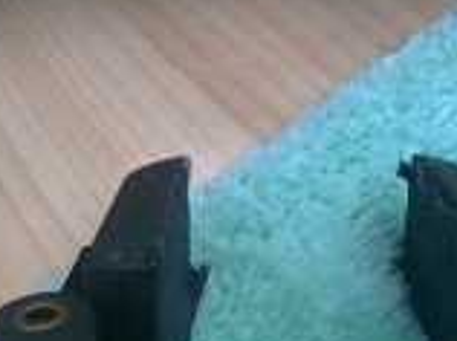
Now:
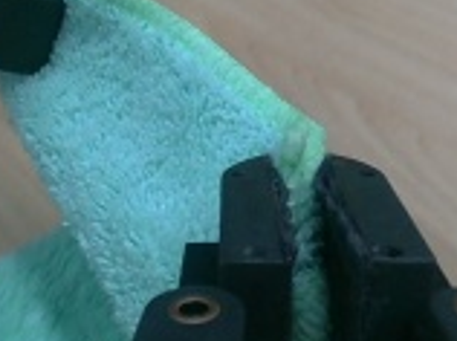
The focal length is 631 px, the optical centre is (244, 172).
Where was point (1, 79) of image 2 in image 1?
moved
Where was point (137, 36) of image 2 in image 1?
out of view
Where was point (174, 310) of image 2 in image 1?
on the gripper
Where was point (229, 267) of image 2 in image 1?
on the gripper
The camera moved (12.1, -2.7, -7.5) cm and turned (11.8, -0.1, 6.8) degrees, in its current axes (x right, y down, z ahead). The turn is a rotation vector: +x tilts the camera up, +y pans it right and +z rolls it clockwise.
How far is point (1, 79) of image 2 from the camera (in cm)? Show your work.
In image 1: it moved, so can't triangulate
Estimated depth: about 16.4 cm
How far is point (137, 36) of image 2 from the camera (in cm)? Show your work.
In image 1: out of view, so can't triangulate
Estimated depth: about 13.5 cm
